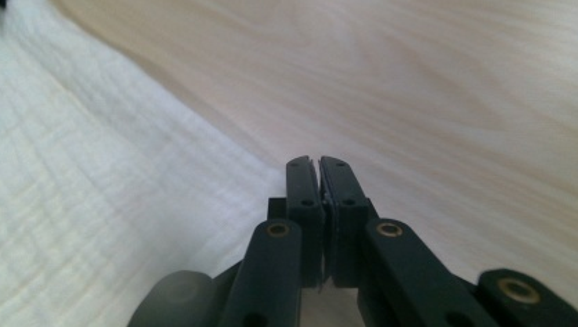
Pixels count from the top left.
Query: Please verify whether the lens is less than 0.073 m from pixel (504, 223).
Result: No
Query: the depth at pixel (293, 101)?
Result: 0.140 m
Query: Say the depth of pixel (163, 121).
Result: 0.146 m
Query: Which is nearest the camera out of pixel (35, 45) and pixel (421, 67)?
Result: Pixel (421, 67)
Query: Pixel (504, 223) is how far from pixel (119, 187)?
Result: 0.155 m
Query: distance from camera to pixel (123, 79)?
Result: 0.161 m
Query: From this vantage point, how far off is pixel (119, 187)?
Result: 0.134 m
